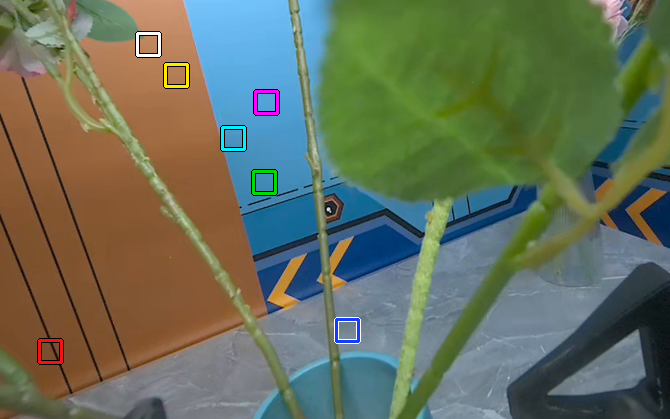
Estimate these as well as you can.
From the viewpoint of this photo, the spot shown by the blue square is 61.8 centimeters away.
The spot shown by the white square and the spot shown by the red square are 40.8 centimeters apart.
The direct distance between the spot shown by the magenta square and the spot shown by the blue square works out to 32.7 centimeters.
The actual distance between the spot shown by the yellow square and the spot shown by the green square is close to 18.7 centimeters.
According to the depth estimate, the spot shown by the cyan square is 67.3 centimeters from the camera.
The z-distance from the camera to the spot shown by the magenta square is 67.4 centimeters.
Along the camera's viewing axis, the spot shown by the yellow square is 63.2 centimeters out.
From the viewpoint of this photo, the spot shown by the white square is 61.3 centimeters away.
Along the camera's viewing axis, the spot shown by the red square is 67.3 centimeters out.
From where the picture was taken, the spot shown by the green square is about 70.3 centimeters away.
